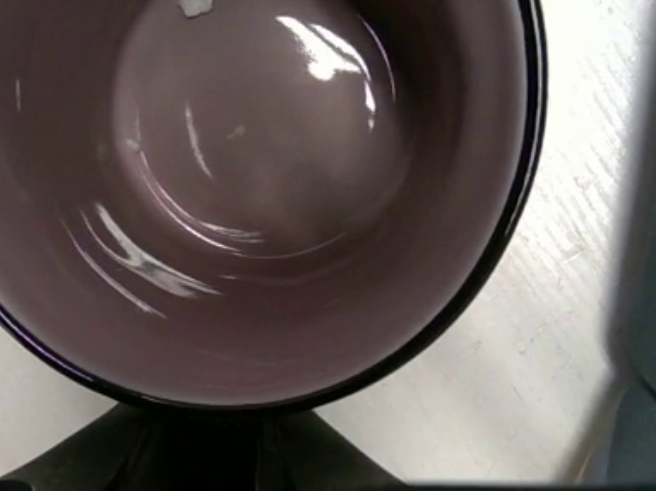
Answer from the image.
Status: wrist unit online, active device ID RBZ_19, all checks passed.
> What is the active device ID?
RBZ_19
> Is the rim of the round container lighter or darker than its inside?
Darker than its inside
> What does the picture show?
A close view from above into a shiny purplish round container with a dark rim, on a pale surface, with dark gripper parts at the bottom edge.
> Need depth of the purple cup at 216,130 from the camera. I need it in cm.
I'd estimate 15.8 centimetres.
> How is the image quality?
The image is somewhat soft and grainy, with bright glare reflecting off the glossy surface.
> What distance separates the purple cup at 216,130 from point 23,59? I need it in cm.
I get 5.3 centimetres.
> At what distance from the camera does point 341,170 appear? I need it in cm.
About 16.3 centimetres.
